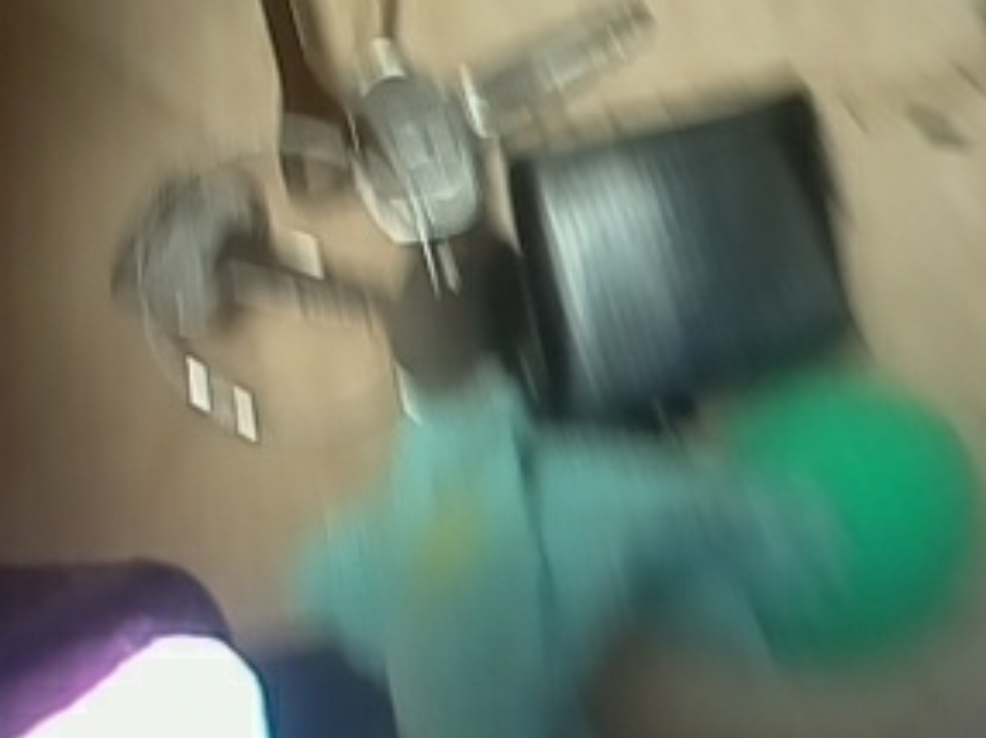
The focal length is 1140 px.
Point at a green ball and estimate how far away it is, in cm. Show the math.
Position in the image: (842, 443)
Edges: (833, 375), (889, 649)
Span in pixels = √((889 - 833)² + (649 - 375)²) = 280 px
Actual span ≈ 4.0 cm
Distance = focal length × actual span / span in pixels = 1140 × 4.0 / 280 = 16.3 cm
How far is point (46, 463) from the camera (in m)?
0.198
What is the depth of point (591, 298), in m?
0.171
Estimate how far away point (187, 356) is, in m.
0.196
